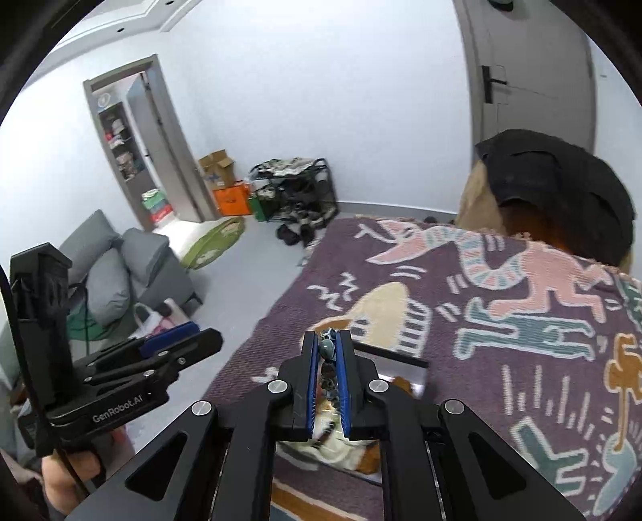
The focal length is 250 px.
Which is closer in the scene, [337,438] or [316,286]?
[337,438]

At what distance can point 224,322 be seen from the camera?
1382mm

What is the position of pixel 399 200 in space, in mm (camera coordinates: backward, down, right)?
(-1689, -553, 542)

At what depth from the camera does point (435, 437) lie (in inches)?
2.37

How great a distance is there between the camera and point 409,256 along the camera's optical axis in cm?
37.7

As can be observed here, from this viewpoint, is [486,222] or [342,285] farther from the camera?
[486,222]

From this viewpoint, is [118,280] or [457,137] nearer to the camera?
[118,280]

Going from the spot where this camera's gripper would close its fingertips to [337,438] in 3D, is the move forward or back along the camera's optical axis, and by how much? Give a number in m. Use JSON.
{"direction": "forward", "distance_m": 0.051}

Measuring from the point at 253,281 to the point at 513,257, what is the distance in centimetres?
150.7

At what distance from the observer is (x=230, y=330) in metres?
1.328

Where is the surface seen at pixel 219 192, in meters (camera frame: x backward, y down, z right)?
(-2.260, -0.852, -1.075)

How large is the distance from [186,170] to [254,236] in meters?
1.170

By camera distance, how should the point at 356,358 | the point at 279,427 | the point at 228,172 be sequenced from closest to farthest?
the point at 279,427, the point at 356,358, the point at 228,172

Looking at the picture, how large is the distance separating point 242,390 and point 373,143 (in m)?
1.627

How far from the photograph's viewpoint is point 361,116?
1352mm

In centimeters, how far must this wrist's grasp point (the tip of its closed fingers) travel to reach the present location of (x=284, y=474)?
17.6

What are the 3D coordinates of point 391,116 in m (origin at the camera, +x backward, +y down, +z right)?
(-1.267, -0.997, 0.413)

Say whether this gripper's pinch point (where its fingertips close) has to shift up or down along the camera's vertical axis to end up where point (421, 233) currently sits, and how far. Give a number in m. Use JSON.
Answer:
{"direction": "up", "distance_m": 0.108}

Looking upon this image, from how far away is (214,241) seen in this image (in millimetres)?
2145

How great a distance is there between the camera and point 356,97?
1.262 meters

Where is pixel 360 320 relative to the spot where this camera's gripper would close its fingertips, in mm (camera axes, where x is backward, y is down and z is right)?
(-182, 21, 44)

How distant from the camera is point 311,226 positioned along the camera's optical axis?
1793 millimetres

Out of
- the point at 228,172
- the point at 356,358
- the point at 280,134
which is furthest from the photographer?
the point at 228,172

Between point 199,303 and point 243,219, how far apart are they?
3.613 ft

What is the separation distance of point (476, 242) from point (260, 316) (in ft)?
4.030

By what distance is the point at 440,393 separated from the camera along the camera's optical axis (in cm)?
21.8

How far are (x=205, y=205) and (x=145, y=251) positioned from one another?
1.402 metres
